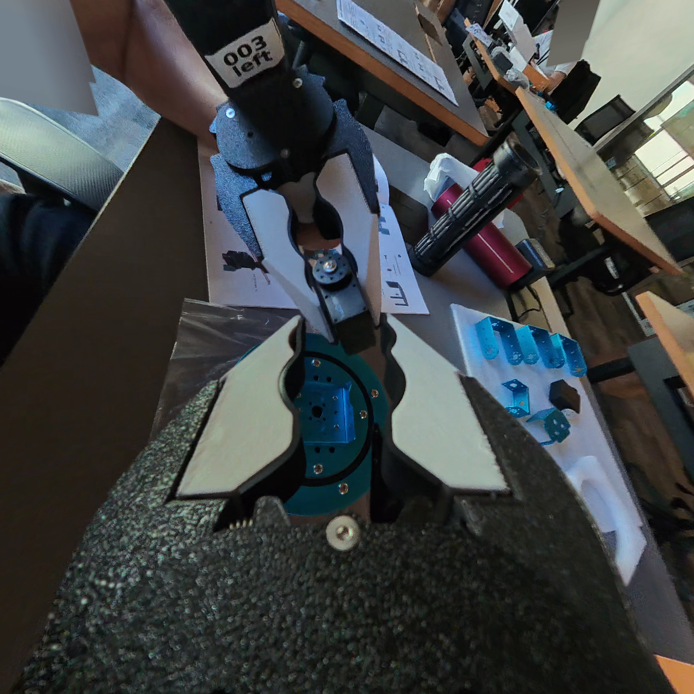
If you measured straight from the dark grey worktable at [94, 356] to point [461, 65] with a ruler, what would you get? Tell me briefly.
Estimated: 409.2 centimeters.
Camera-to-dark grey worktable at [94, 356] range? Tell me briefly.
It's 21.6 centimeters away.
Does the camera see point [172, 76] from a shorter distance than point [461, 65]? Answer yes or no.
Yes
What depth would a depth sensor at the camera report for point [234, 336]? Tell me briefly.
I'd say 27.2 centimeters.
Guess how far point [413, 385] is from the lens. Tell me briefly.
It's about 9.1 centimeters away.
